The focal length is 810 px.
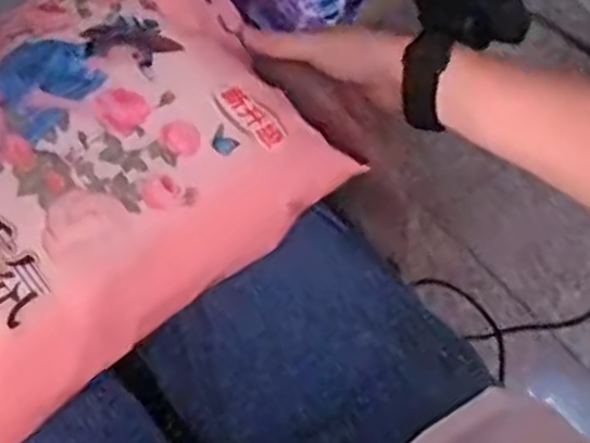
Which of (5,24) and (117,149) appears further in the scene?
(5,24)

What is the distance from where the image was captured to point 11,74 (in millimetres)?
451

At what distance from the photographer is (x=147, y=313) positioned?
1.421 feet

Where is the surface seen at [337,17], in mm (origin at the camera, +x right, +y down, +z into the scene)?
(42, -201, 798)

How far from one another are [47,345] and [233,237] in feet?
0.38

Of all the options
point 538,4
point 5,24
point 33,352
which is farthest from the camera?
point 538,4

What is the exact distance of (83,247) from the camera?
417mm

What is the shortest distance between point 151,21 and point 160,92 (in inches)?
2.19

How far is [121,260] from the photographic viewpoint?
1.389 ft

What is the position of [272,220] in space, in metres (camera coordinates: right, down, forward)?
(-0.014, -0.001, 0.468)

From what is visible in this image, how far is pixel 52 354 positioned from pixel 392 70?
10.80 inches

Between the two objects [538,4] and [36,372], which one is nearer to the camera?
[36,372]

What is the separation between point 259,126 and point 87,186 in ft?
0.36

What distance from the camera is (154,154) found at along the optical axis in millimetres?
447

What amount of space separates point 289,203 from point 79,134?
0.13 meters

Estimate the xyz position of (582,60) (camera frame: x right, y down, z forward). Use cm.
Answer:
(16.9, -9.7, 50.5)

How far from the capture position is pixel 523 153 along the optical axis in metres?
0.49

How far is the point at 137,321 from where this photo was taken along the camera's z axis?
16.97 inches

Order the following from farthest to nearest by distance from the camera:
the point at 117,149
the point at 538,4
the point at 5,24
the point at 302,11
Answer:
1. the point at 538,4
2. the point at 302,11
3. the point at 5,24
4. the point at 117,149

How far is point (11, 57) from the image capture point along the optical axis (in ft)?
1.52

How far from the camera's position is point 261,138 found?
474mm

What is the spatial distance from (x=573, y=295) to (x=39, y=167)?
27.03 inches
